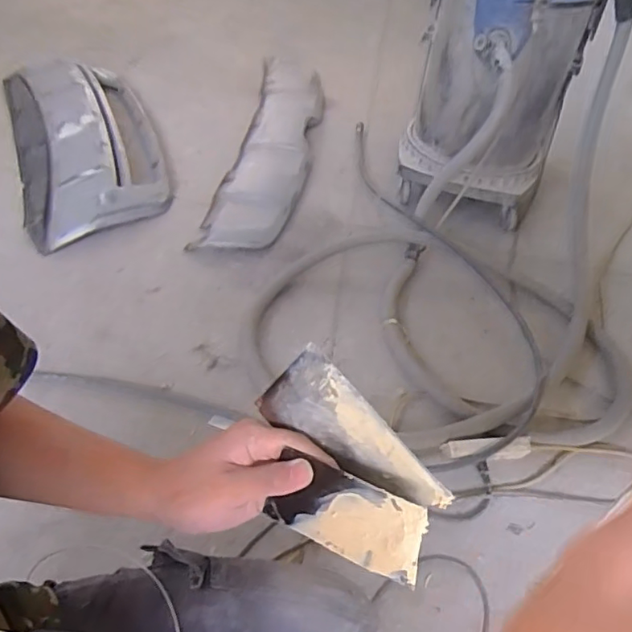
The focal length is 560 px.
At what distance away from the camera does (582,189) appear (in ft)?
5.48

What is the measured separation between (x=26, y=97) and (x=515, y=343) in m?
1.67

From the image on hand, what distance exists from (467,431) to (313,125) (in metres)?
1.16

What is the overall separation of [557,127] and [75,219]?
1285 millimetres

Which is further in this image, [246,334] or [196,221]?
[196,221]

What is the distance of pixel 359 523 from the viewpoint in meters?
0.37

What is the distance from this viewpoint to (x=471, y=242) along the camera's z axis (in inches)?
60.65

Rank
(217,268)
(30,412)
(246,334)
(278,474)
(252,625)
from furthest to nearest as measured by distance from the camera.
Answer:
1. (217,268)
2. (246,334)
3. (252,625)
4. (30,412)
5. (278,474)

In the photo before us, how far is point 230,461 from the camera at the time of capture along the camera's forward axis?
39.3 centimetres

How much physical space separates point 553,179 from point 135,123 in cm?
126.9

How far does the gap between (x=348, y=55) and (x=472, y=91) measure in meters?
0.87

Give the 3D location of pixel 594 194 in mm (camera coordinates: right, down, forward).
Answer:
(948, -407, 1950)

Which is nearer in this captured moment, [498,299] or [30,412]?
[30,412]

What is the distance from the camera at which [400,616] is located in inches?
32.76

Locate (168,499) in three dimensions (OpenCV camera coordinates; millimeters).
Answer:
(-105, 131, 392)

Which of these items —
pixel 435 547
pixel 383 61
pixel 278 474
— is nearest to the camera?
pixel 278 474

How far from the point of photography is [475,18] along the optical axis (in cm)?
129.8

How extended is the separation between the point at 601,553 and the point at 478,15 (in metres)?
1.39

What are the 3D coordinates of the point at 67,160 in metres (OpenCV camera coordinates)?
(-0.666, -0.413, 1.546)

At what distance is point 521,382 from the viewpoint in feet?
3.71

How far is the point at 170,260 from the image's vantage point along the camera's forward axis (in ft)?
4.53

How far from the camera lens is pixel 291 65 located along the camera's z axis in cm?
215.9

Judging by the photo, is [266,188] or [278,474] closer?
[278,474]
